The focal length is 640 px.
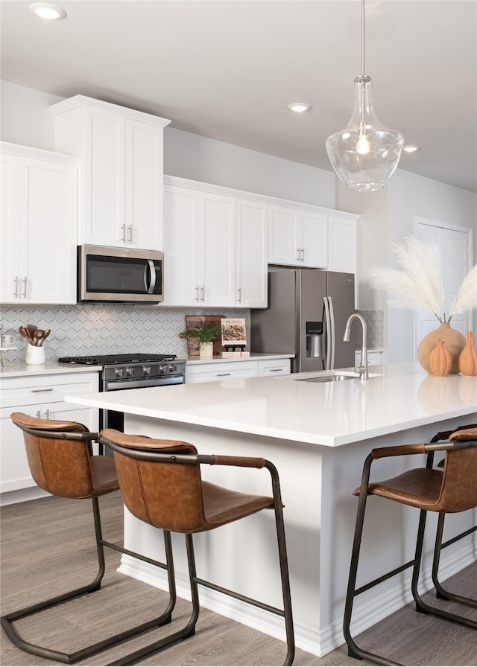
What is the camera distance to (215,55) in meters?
3.97

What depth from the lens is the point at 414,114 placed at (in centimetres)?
507

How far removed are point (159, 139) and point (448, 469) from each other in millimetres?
3644

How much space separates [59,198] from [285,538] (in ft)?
10.0

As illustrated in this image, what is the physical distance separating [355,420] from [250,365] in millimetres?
3370

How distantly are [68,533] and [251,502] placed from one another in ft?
5.83

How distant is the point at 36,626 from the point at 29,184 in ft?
9.20

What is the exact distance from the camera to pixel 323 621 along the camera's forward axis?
90.4 inches

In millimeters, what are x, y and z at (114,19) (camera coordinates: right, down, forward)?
(-675, -1708, 3506)

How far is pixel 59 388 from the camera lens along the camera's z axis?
417 centimetres

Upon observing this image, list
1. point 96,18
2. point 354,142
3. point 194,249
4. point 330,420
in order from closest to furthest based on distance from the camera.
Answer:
point 330,420 → point 354,142 → point 96,18 → point 194,249

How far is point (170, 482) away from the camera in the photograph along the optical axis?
6.44ft

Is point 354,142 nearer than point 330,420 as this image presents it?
No

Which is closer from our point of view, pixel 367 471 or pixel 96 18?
pixel 367 471

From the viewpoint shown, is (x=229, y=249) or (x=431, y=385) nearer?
(x=431, y=385)

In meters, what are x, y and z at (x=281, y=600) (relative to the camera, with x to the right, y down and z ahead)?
(0.16, 1.00, 2.41)

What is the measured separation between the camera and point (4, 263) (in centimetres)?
412

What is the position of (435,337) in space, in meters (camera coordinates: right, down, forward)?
(1.18, 0.02, 3.87)

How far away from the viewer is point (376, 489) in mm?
2258

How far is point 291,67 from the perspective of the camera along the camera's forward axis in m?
4.15

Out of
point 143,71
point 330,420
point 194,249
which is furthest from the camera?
point 194,249

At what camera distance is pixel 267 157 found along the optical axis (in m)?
6.40

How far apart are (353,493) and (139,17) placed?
2.75 m
